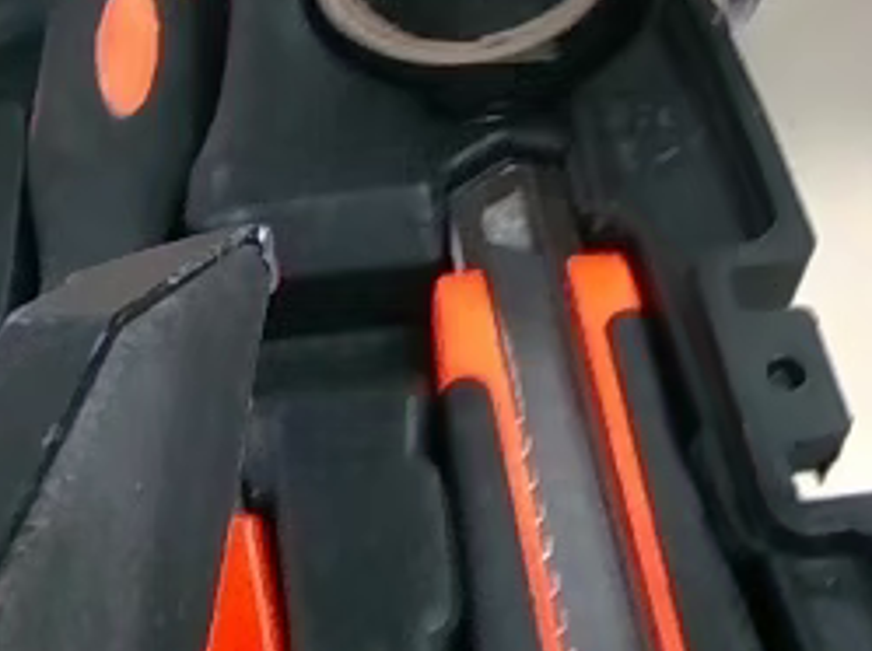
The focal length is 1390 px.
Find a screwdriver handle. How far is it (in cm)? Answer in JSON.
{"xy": [117, 127], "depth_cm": 20.0}
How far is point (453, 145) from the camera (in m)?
0.206
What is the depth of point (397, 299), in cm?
19.5
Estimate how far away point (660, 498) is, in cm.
17.0
